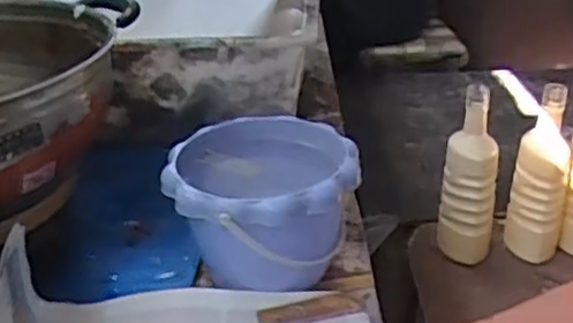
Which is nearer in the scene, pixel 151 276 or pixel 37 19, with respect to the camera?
pixel 151 276

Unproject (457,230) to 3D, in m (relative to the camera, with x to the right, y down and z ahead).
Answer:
(0.257, 0.104, 1.133)

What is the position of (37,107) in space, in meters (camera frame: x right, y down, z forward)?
(-0.179, -0.039, 0.547)

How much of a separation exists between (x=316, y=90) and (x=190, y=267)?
1.545 feet

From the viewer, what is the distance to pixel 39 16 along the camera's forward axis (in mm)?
760

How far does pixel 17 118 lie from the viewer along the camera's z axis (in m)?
0.540

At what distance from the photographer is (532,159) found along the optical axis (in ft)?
3.553

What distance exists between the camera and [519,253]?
1157 mm

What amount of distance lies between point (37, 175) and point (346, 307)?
0.264 meters

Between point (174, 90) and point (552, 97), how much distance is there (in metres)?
0.542

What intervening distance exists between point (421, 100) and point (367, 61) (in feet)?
2.267

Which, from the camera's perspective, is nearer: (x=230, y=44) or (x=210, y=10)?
(x=230, y=44)

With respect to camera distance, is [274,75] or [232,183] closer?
[232,183]

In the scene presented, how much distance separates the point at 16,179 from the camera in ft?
1.850

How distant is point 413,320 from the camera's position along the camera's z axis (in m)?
1.332

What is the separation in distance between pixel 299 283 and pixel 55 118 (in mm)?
230

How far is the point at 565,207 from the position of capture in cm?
111.3

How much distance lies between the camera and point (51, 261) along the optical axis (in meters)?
0.645

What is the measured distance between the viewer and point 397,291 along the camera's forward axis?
131.4 cm

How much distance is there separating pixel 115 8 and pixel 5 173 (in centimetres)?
26.2

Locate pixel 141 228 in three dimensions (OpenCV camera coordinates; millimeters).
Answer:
(-143, 66, 745)

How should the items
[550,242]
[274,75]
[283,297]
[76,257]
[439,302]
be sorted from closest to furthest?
1. [283,297]
2. [76,257]
3. [274,75]
4. [439,302]
5. [550,242]

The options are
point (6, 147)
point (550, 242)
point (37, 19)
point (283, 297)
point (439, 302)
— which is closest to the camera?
point (6, 147)
